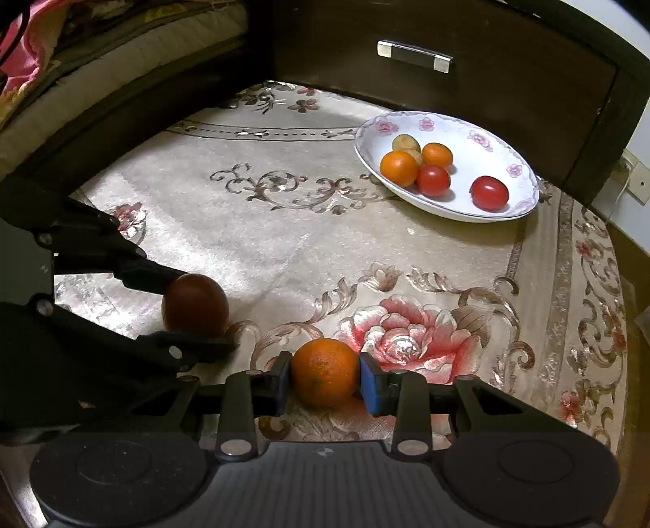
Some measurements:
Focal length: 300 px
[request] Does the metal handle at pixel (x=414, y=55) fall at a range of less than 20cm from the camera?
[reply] No.
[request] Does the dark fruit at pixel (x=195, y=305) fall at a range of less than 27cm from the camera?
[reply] Yes.
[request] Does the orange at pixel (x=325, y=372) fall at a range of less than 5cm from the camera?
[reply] No.
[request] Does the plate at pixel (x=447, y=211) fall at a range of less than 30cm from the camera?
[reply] Yes.
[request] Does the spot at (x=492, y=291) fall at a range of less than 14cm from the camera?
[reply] No.
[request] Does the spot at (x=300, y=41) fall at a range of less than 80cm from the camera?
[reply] Yes.
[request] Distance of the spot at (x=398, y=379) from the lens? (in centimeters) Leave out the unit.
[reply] 9.7
